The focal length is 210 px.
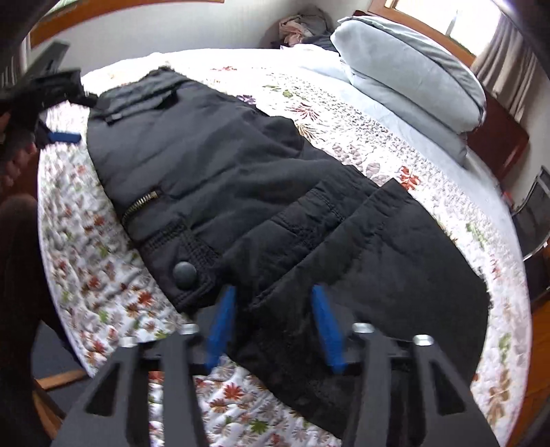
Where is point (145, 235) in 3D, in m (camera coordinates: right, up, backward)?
(-0.099, 0.000, -0.141)

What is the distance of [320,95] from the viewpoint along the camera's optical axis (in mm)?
537

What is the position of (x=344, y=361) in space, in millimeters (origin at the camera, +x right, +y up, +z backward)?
(24, -44, -62)

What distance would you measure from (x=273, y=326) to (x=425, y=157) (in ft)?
2.203

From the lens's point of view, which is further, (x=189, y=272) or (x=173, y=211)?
(x=173, y=211)

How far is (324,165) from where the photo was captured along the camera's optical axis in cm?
19.4

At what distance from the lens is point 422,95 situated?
527mm

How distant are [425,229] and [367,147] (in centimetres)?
31.6

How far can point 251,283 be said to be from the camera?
12.6 centimetres

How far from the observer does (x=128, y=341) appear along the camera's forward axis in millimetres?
62

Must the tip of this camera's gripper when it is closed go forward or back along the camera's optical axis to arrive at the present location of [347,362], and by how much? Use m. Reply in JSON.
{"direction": "back", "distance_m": 0.068}

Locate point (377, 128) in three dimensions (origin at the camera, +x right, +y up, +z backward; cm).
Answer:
(29.8, 31.1, -50.7)

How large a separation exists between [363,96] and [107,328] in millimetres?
1005

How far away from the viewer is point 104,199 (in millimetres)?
176

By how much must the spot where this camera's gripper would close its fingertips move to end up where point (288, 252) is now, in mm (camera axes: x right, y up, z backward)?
(8, 25, -9)

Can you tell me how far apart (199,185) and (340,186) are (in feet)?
0.398

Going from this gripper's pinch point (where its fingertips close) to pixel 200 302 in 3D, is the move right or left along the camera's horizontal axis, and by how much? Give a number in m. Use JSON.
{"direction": "left", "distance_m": 0.051}

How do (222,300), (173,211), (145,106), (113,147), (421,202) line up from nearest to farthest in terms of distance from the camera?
1. (222,300)
2. (173,211)
3. (113,147)
4. (145,106)
5. (421,202)

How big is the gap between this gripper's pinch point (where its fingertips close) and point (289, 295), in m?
0.010

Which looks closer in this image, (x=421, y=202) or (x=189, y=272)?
(x=189, y=272)

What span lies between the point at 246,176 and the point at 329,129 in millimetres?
329

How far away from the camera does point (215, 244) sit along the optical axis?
145 mm

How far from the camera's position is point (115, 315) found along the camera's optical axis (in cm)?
13.0

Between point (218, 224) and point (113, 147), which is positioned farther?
point (113, 147)

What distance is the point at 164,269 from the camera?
0.438 ft

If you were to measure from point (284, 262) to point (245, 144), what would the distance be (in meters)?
0.130

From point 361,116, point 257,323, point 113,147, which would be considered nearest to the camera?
point 257,323
